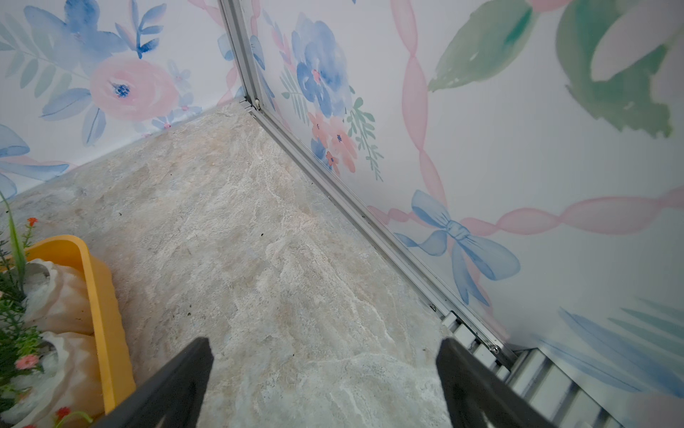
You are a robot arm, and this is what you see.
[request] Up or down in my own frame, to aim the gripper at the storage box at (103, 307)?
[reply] Down.
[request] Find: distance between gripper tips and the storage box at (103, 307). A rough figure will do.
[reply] Around 14 inches.
